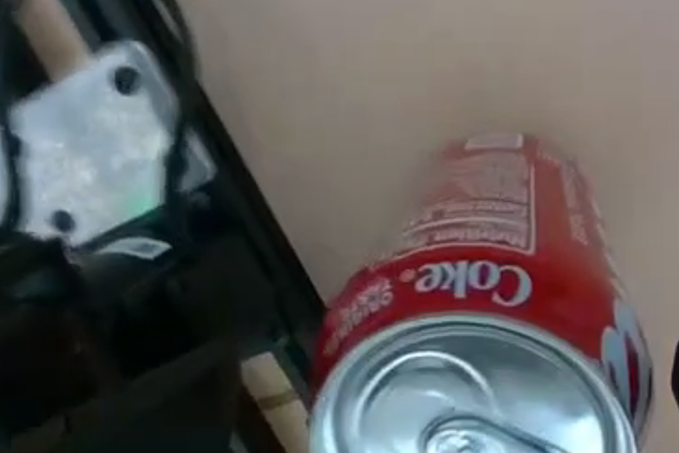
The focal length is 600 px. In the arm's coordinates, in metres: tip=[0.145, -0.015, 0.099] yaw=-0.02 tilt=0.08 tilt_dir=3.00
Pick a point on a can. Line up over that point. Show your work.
Can: at (485, 368)
Going straight down, the gripper lands at: (457, 366)
Offset right in the picture ≈ 0.005 m
Offset up in the picture ≈ 0.003 m
Picture right, in the arm's axes = (cos(yaw), sin(yaw)) = (cos(-0.02), sin(-0.02)) = (1.000, -0.020)
Picture up, in the arm's axes = (-sin(yaw), cos(yaw)) = (0.020, 1.000)
Move = offset right × picture right + offset up × picture up = 0.005 × (1.000, -0.020) + 0.003 × (0.020, 1.000) = (0.005, 0.003) m
Target = tip + move = (0.145, -0.015) + (0.005, 0.003) = (0.150, -0.012) m
Length of the move = √(0.005² + 0.003²) = 0.006 m
Lined up before the move (within 0.02 m)? 0.006 < 0.02, so yes
